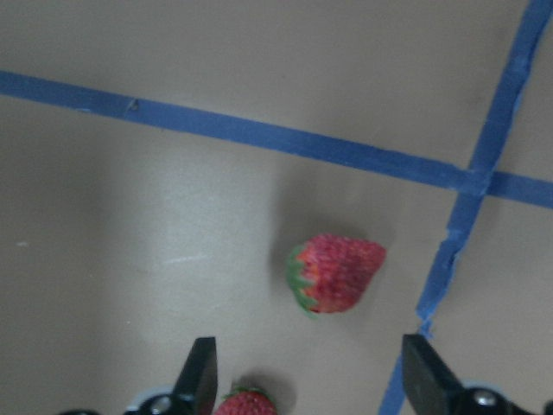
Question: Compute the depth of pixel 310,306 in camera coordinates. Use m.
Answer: I'd estimate 0.151 m.

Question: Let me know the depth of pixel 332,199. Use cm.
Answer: I'd say 16.2 cm.

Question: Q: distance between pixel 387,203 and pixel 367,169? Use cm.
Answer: The distance is about 1.6 cm.

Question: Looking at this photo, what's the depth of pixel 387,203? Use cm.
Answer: It's roughly 16.0 cm from the lens.

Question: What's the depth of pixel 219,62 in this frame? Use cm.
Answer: About 15.1 cm.

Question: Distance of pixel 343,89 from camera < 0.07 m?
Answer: Nope

